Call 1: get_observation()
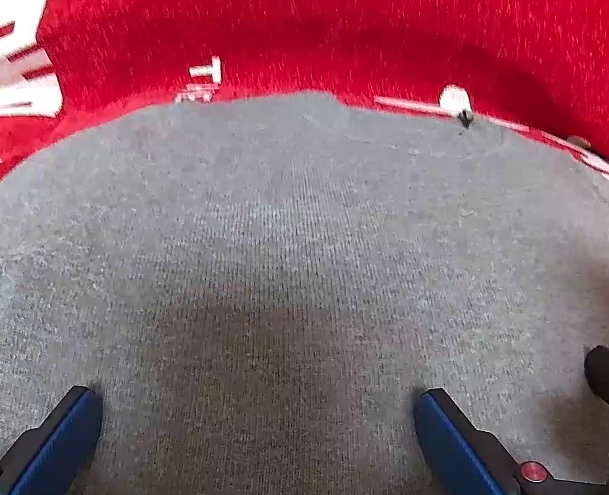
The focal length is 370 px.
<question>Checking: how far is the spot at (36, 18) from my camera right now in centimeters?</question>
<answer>Around 27.0 cm.</answer>
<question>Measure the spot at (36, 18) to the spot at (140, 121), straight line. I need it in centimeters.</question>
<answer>Around 24.5 cm.</answer>
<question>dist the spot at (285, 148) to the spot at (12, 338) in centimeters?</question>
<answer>Around 16.8 cm.</answer>
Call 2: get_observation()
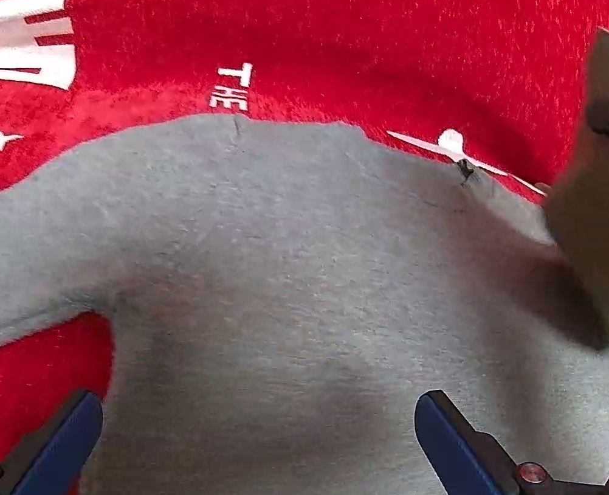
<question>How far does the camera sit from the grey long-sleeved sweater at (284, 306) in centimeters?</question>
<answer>Around 16.8 cm.</answer>
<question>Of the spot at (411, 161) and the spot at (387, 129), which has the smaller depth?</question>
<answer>The spot at (411, 161).</answer>
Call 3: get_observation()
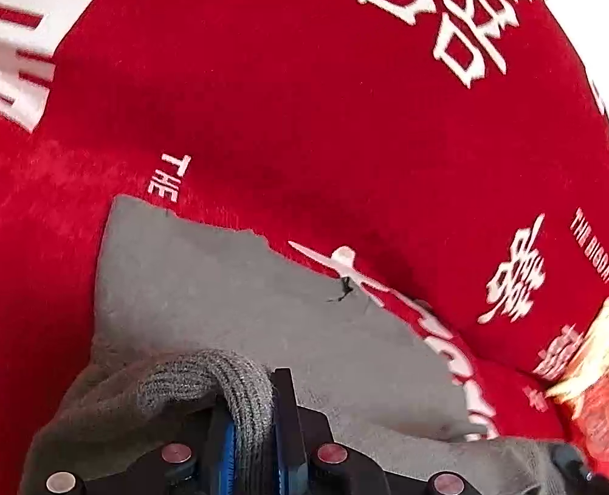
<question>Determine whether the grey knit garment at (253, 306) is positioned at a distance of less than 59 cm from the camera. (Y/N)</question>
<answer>Y.</answer>
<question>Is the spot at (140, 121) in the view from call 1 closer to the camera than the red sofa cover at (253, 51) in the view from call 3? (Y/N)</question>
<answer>Y.</answer>
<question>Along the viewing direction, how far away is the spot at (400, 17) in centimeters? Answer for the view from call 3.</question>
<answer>Around 37.1 cm.</answer>
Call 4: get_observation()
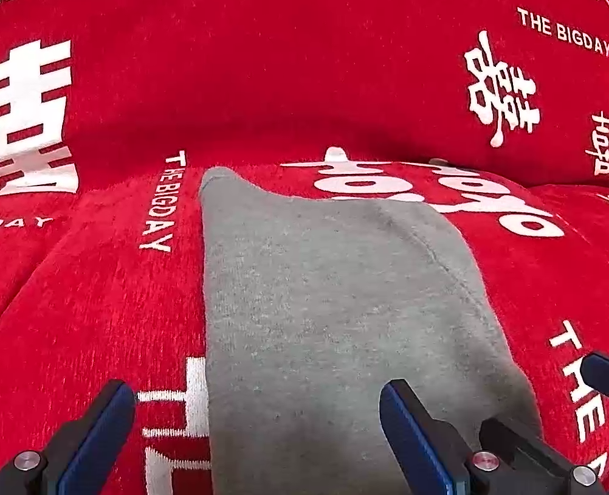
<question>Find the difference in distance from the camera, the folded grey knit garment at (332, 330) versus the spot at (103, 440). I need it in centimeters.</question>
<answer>Around 12.8 cm.</answer>
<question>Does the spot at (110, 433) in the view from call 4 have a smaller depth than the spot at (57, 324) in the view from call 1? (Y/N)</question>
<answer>Y.</answer>
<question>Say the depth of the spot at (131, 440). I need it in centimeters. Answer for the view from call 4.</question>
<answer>Around 19.6 cm.</answer>
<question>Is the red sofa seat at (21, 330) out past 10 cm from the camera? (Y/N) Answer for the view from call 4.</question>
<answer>Y.</answer>
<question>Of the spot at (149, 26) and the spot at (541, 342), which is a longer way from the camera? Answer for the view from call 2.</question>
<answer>The spot at (149, 26).</answer>
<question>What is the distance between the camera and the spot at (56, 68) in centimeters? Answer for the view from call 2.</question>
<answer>Around 31.2 cm.</answer>
